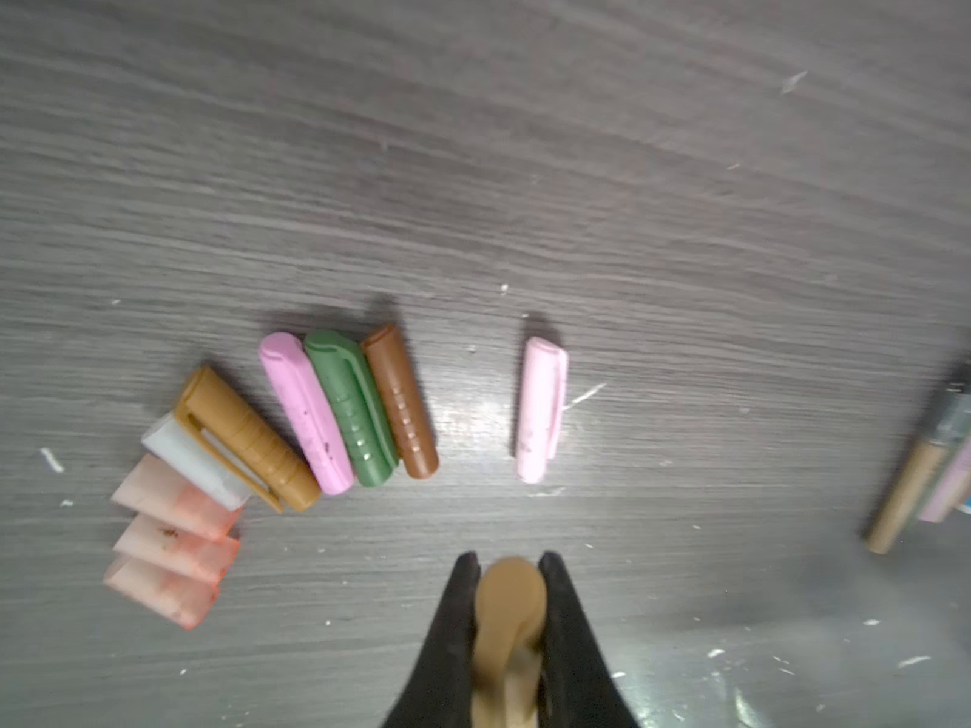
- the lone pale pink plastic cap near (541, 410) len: 0.058 m.
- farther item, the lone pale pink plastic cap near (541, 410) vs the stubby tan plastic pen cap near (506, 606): The lone pale pink plastic cap.
